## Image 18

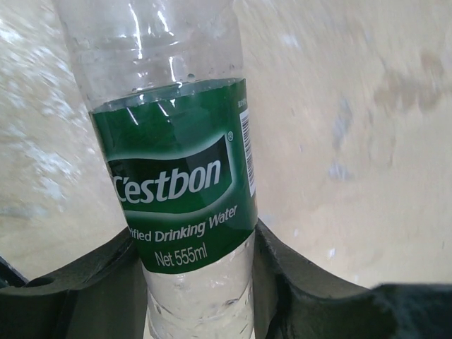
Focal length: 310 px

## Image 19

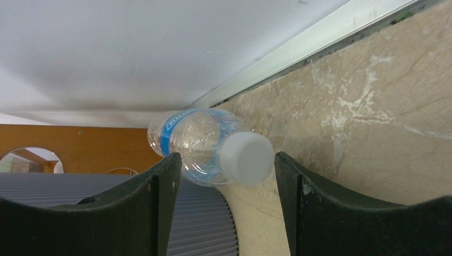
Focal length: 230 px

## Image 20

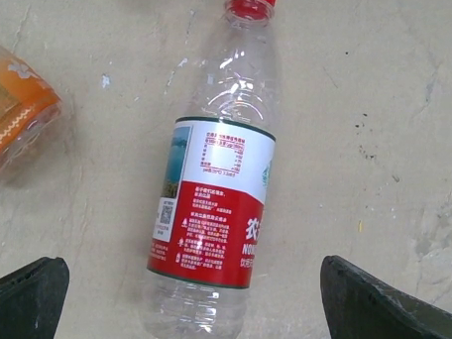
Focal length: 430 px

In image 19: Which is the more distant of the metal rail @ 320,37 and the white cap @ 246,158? The metal rail sits farther back.
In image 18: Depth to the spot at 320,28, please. Around 7.3 inches.
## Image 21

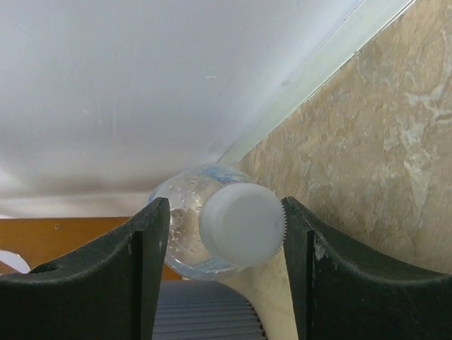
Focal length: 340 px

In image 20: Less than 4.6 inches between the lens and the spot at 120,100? No.
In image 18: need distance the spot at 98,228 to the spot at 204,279 Looks like 5.4 inches.
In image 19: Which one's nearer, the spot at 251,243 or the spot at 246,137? That's the spot at 246,137.
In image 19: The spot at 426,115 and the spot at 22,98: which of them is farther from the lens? I think the spot at 22,98.
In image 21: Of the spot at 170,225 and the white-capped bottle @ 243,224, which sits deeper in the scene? The more distant is the spot at 170,225.
